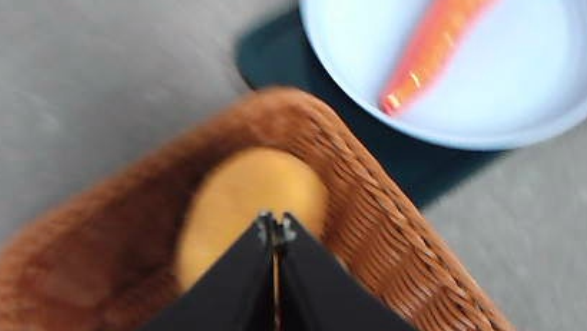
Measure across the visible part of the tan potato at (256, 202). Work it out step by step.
Physical span ≈ 7.6 cm
Edges: (180, 233), (318, 177)
Apparent span = √((318 - 180)² + (233 - 177)²) = 149 px
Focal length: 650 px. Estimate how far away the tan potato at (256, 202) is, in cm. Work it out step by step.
Depth = focal length · physical span / apparent span = 650 · 7.6 / 149 = 33.2 cm
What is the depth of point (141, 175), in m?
0.337
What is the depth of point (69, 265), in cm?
34.1
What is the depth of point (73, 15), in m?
0.473
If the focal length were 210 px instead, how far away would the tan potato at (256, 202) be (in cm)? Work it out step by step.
Depth = focal length · physical span / apparent span = 210 · 7.6 / 149 = 10.7 cm
